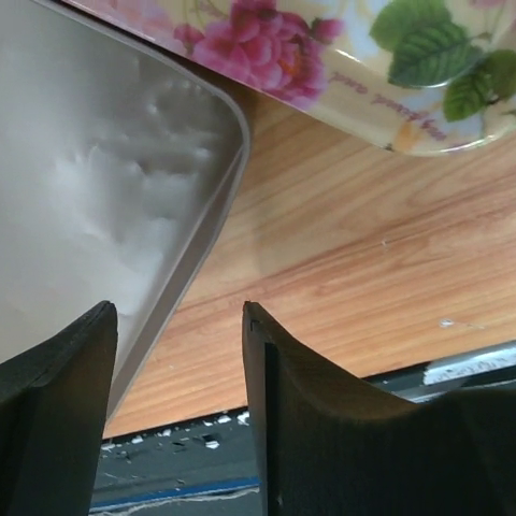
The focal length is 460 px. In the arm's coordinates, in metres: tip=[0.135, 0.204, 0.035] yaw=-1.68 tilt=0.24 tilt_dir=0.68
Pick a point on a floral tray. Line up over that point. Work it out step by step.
Floral tray: at (390, 66)
Where the gripper would land: (191, 273)
Offset right in the image ≈ 0.049 m
Offset up in the image ≈ 0.076 m
Image right, in the arm's axes = (cos(yaw), sin(yaw)) = (cos(-1.68), sin(-1.68)) = (-0.109, -0.994)
Image up, in the arm's axes = (-sin(yaw), cos(yaw)) = (0.994, -0.109)
Move = offset right · image right + offset up · image up = 0.049 · (-0.109, -0.994) + 0.076 · (0.994, -0.109) = (0.070, -0.057) m
Goal = tip + move = (0.135, 0.204) + (0.070, -0.057) = (0.205, 0.147) m
Length of the move = √(0.070² + (-0.057)²) = 0.090 m
Lined up to begin with (within 0.02 m)? 0.090 ≥ 0.02, so no
